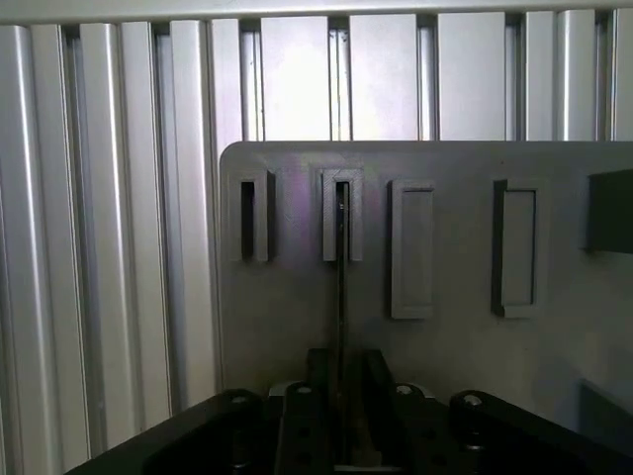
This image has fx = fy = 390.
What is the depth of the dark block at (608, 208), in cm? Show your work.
True size: about 3.2 cm
Opposite edges: (608, 172), (608, 251)
Apparent size = 251 - 172 = 79 px
Distance from the camera = focal length * true size / apparent size = 390 * 3.2 / 79 = 15.8 cm
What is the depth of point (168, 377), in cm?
18.0
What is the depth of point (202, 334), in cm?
17.9
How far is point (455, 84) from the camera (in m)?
0.173
